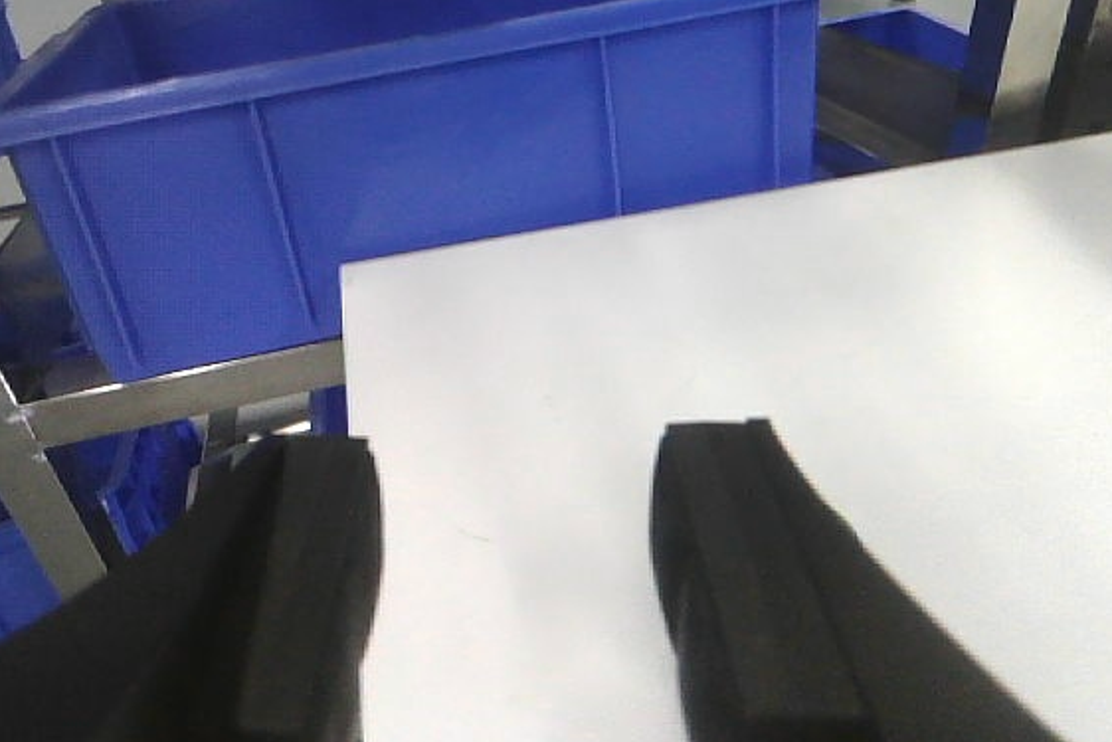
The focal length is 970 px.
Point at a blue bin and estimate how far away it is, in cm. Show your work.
Pixel: (222, 143)
Opposite edges: (36, 209), (814, 45)
Size in pixels = sqrt((814 - 36)^2 + (209 - 45)^2) = 795 px
True size: about 43.6 cm
Distance from the camera = focal length * true size / size in pixels = 970 * 43.6 / 795 = 53.2 cm
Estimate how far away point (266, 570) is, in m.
0.093
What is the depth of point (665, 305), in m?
0.497
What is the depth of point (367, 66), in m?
0.502
